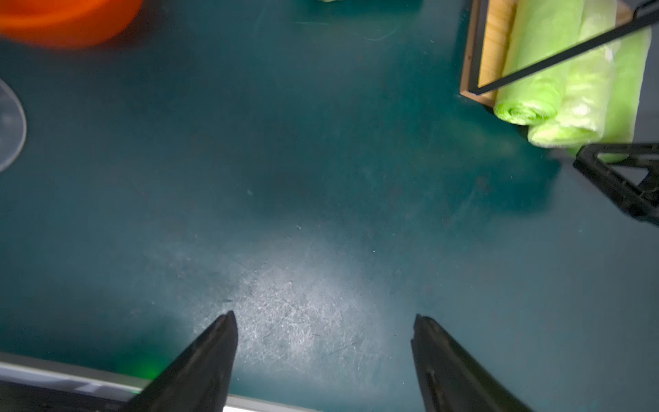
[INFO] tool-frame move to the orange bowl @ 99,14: left: 117 mm, then up: 114 mm, then forward: 84 mm
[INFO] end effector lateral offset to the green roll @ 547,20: right: 206 mm
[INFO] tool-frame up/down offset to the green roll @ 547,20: up: 130 mm
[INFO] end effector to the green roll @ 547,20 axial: 199 mm
